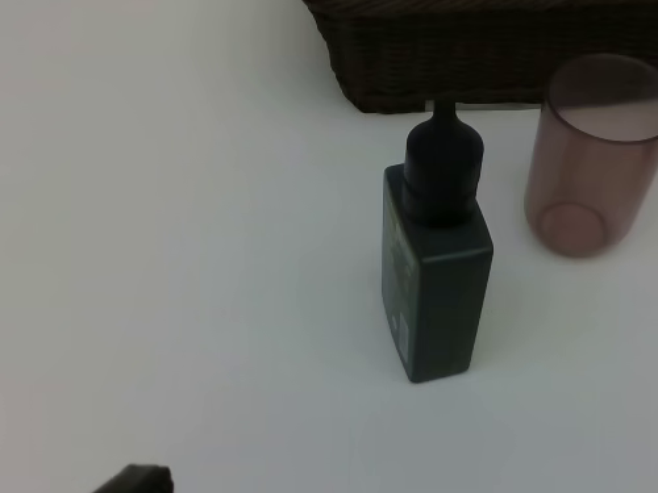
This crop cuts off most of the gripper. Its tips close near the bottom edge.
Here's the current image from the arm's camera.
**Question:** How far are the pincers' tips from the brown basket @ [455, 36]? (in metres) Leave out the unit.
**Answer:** 0.389

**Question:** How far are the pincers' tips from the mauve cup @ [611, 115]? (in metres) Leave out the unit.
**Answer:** 0.330

